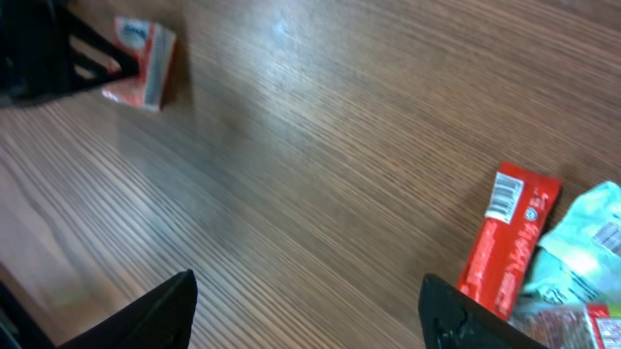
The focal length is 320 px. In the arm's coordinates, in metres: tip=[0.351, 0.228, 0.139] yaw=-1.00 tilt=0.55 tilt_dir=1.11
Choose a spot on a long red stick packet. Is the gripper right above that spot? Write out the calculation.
Long red stick packet: pixel (525, 193)
Where the gripper would land: (367, 226)
Error right in the image ≈ 0.098 m
Error up in the image ≈ 0.027 m
Image right, in the arm's axes = (cos(yaw), sin(yaw)) = (cos(-1.00), sin(-1.00)) = (0.540, -0.841)
Image up, in the arm's axes = (-sin(yaw), cos(yaw)) = (0.841, 0.540)
Move = error right × image right + error up × image up = 0.098 × (0.540, -0.841) + 0.027 × (0.841, 0.540) = (0.076, -0.068) m
New position = tip + move = (0.351, 0.228) + (0.076, -0.068) = (0.427, 0.160) m
Length of the move = √(0.076² + (-0.068)²) = 0.102 m
Lined up (within 0.02 m)? 0.102 ≥ 0.02, so no
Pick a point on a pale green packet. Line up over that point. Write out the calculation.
Pale green packet: pixel (574, 275)
Where the gripper would land: (367, 226)
Error right in the image ≈ 0.118 m
Error up in the image ≈ -0.018 m
Image right, in the arm's axes = (cos(yaw), sin(yaw)) = (cos(-1.00), sin(-1.00)) = (0.540, -0.841)
Image up, in the arm's axes = (-sin(yaw), cos(yaw)) = (0.841, 0.540)
Move = error right × image right + error up × image up = 0.118 × (0.540, -0.841) + (-0.018) × (0.841, 0.540) = (0.049, -0.109) m
New position = tip + move = (0.351, 0.228) + (0.049, -0.109) = (0.400, 0.119) m
Length of the move = √(0.049² + (-0.109)²) = 0.120 m
Lined up before moving (within 0.02 m)? 0.120 ≥ 0.02, so no
